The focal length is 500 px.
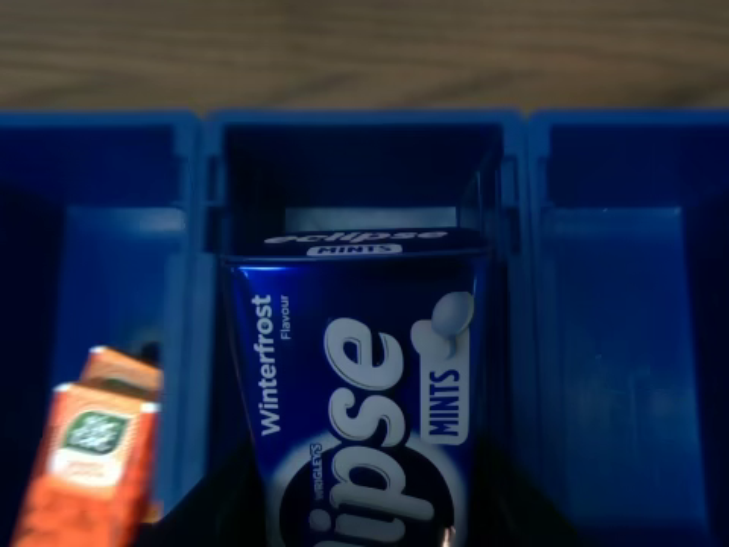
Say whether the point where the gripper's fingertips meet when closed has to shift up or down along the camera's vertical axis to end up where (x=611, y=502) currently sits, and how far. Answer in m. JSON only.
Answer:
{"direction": "down", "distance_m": 0.066}

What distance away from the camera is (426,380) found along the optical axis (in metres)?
0.064

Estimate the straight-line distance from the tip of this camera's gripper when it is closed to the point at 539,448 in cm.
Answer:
6.1

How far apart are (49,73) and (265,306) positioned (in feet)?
0.899

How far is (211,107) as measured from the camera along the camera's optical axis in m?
0.257

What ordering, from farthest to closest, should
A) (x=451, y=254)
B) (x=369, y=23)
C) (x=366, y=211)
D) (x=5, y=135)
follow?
1. (x=369, y=23)
2. (x=366, y=211)
3. (x=5, y=135)
4. (x=451, y=254)

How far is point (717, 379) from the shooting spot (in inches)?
7.87

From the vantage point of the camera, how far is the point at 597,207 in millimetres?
230

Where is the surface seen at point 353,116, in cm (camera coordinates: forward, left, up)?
(16.1, 0.4, 5.1)

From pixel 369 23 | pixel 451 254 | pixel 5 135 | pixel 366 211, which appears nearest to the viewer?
pixel 451 254

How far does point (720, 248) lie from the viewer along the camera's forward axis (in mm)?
201

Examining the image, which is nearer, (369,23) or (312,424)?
(312,424)

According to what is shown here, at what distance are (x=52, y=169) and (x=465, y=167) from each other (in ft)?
0.532

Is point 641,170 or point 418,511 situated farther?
point 641,170

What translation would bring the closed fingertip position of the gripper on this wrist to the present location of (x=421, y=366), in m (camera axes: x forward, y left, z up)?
(-0.036, -0.004, 0.020)

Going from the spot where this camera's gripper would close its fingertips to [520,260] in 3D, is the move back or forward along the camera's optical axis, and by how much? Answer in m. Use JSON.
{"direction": "forward", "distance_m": 0.049}

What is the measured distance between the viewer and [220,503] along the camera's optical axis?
0.212ft

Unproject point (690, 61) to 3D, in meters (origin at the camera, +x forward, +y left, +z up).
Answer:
(0.249, -0.168, 0.109)

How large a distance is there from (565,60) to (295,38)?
14.1cm

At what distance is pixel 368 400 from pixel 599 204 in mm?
200

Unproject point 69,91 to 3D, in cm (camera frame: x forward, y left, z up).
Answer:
(26.2, 15.3, 9.4)

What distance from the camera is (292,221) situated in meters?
0.227

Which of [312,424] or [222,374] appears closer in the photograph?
[312,424]

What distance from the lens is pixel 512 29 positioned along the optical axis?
258 mm

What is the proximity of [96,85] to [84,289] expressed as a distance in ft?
0.359

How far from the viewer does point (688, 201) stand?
0.716 ft
